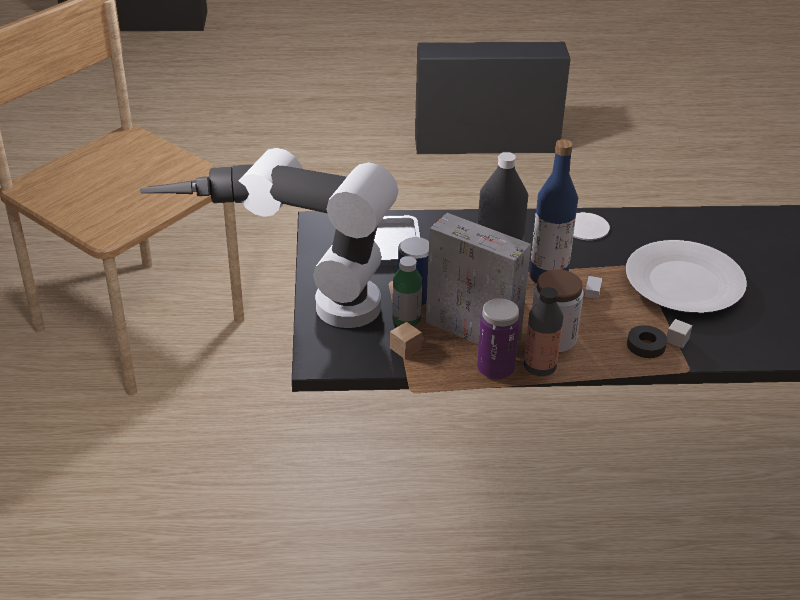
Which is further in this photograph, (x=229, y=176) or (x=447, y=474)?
(x=447, y=474)

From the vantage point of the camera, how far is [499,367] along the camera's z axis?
2.043 m

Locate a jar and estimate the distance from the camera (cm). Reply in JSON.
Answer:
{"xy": [498, 338], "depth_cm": 200.1}

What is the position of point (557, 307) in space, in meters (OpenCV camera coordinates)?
(0.271, 0.013, 2.007)

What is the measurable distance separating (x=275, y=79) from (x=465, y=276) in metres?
2.429

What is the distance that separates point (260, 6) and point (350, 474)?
2.625 meters

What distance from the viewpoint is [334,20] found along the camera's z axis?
15.398 feet

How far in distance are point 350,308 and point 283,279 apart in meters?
1.221

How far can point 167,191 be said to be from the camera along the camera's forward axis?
2.176 metres

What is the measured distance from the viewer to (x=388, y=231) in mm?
2412

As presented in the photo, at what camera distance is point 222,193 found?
2.220 metres

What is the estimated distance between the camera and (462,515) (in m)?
2.674

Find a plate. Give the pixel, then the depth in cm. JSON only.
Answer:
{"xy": [686, 276], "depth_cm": 230.6}

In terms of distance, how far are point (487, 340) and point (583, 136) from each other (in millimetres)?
2149

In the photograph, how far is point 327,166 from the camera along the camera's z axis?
3834 millimetres

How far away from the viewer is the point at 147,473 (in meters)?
2.759

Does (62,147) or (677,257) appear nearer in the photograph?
(677,257)

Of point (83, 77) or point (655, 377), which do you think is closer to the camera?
point (655, 377)

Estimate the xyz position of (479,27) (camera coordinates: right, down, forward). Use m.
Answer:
(0.318, -1.089, 4.665)
